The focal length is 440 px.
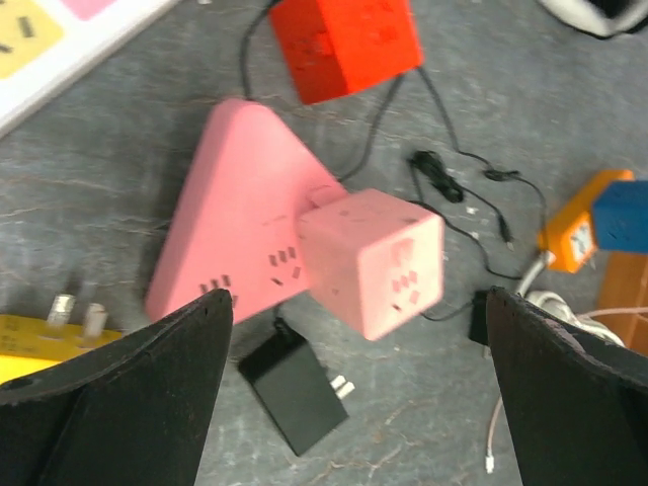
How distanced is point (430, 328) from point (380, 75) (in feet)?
0.742

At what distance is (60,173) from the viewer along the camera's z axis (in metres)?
0.228

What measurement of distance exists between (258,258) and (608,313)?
48.7cm

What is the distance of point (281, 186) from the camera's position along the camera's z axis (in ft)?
0.809

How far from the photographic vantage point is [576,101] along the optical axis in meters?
0.457

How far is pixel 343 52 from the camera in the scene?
234mm

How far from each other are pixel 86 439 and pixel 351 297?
0.167m

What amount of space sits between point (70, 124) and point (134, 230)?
60mm

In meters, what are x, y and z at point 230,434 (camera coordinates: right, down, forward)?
(-0.061, 0.127, 0.295)

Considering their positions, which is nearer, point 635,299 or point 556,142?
point 556,142

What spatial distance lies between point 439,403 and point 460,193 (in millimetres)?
196

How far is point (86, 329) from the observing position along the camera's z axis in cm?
22.0

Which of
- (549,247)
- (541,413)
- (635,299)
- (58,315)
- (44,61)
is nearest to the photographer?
(541,413)

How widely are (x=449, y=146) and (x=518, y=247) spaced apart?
147 millimetres

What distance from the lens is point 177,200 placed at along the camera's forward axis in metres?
0.259

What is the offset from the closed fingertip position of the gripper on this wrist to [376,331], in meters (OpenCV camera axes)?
(0.017, 0.029, 0.090)

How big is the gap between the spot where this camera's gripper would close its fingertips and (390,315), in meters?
0.098

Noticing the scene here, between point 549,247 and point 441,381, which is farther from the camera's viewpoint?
point 549,247

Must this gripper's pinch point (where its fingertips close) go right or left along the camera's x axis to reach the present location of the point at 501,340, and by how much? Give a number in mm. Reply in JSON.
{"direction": "right", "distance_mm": 42}

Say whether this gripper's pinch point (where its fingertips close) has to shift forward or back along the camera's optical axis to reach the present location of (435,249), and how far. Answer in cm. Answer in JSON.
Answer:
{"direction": "forward", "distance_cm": 9.4}

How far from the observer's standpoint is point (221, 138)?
8.73 inches

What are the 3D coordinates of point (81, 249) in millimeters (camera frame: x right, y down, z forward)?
(-125, 3, 238)

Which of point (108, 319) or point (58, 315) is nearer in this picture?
point (58, 315)

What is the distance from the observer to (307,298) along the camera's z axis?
31.2 cm

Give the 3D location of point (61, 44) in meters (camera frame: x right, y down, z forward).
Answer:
(-0.112, -0.085, 0.197)

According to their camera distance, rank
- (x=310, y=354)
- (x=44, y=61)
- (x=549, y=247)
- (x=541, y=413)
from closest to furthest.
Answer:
(x=541, y=413), (x=44, y=61), (x=310, y=354), (x=549, y=247)

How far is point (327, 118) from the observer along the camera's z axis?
0.302 metres
